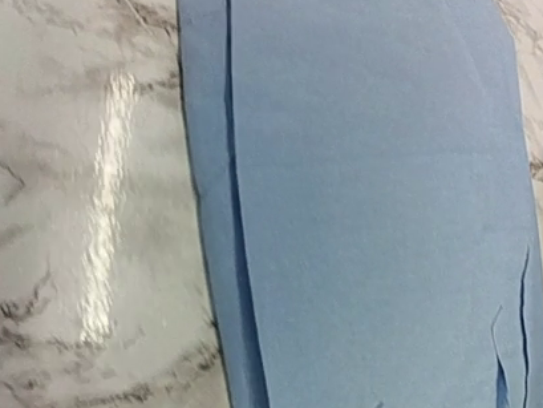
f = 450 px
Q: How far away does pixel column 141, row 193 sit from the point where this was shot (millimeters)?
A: 176
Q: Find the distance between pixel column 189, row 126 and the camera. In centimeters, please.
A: 18.8
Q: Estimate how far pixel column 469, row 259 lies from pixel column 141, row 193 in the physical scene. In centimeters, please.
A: 19.3
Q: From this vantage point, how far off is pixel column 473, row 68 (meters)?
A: 0.265
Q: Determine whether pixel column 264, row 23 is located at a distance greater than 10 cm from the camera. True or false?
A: True
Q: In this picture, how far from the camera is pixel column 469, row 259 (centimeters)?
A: 25.3
